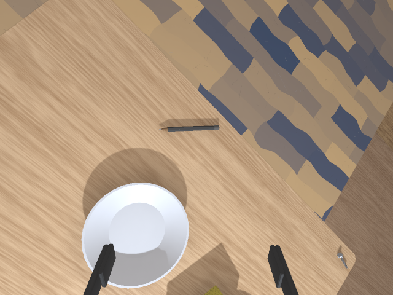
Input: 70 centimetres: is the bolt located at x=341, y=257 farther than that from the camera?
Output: no
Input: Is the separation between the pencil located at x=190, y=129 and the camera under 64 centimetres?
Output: yes
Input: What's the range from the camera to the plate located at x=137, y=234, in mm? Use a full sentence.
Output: The camera is separated from the plate located at x=137, y=234 by 342 millimetres.
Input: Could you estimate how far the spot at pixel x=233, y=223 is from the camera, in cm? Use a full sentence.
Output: The spot at pixel x=233, y=223 lies at roughly 39.3 centimetres from the camera.
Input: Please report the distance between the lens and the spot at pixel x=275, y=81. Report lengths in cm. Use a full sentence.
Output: The spot at pixel x=275, y=81 appears at a camera distance of 42.7 centimetres.
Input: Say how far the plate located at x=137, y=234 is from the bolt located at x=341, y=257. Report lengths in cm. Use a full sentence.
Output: The distance of the plate located at x=137, y=234 from the bolt located at x=341, y=257 is about 39.2 centimetres.
